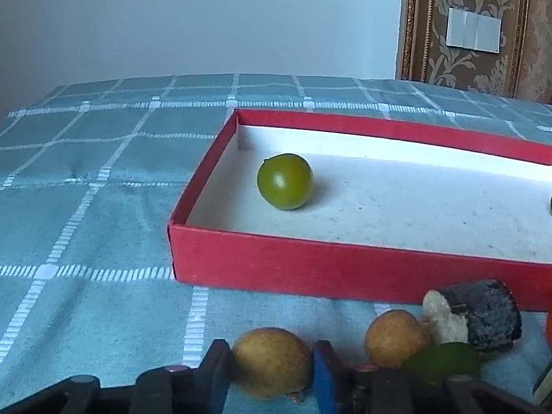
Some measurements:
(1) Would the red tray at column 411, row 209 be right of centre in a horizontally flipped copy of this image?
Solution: no
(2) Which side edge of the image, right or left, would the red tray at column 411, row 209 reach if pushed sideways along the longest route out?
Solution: left
